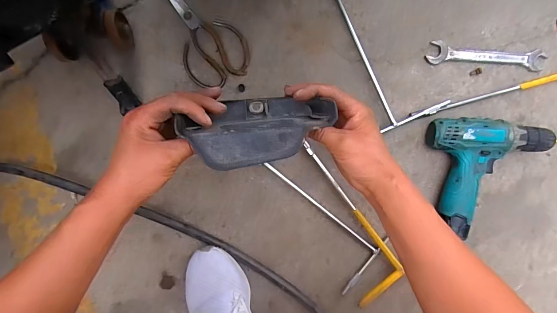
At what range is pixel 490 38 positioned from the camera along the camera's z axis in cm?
51.6

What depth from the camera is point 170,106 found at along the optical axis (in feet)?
0.96

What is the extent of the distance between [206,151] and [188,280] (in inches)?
11.57

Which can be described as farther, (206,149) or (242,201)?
(242,201)

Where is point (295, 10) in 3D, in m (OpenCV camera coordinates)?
(0.029, -0.248, 0.535)

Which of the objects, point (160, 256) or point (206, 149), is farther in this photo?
point (160, 256)

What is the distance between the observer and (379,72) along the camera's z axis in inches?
20.93

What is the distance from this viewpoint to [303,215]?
543mm

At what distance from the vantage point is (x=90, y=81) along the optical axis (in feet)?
1.81

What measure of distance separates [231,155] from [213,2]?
344 millimetres

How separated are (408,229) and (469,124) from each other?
0.847 feet

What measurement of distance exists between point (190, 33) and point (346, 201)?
389 mm

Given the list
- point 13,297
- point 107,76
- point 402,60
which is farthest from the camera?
point 402,60

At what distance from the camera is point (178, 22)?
1.763ft

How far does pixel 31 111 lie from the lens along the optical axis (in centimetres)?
55.0

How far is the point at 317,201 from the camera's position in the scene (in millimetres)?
539

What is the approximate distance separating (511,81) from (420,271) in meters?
0.39

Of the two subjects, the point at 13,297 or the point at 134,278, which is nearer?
the point at 13,297

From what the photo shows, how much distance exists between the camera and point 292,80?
0.54 m

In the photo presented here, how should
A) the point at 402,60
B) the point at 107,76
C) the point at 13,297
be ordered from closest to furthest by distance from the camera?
the point at 13,297 → the point at 107,76 → the point at 402,60

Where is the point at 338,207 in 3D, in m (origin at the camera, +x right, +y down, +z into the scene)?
(0.101, 0.086, 0.534)

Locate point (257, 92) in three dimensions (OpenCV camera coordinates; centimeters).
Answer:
(-3.5, -10.9, 53.9)

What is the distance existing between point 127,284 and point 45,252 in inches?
12.60
